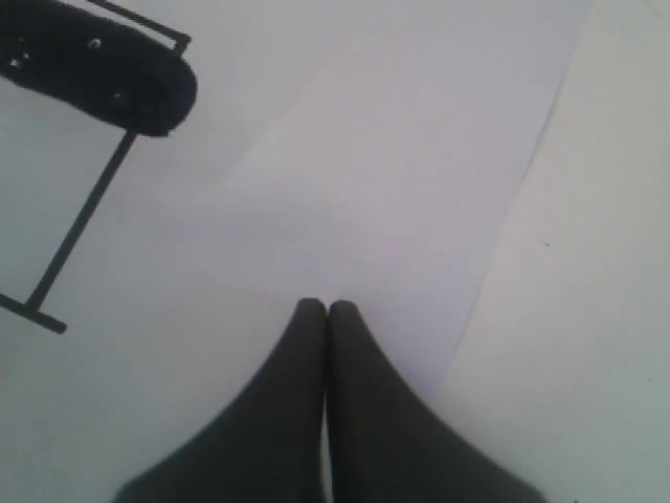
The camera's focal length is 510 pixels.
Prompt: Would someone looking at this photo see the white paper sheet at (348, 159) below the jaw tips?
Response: No.

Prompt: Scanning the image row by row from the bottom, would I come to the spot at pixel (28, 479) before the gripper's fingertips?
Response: Yes.

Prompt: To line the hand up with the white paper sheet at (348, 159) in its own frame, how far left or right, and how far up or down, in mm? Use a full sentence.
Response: The sideways and vertical offset from the gripper's axis to the white paper sheet at (348, 159) is 5 mm to the right and 40 mm up.

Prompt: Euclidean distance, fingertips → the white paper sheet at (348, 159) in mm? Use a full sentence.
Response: Measured from the fingertips, the white paper sheet at (348, 159) is 56 mm away.

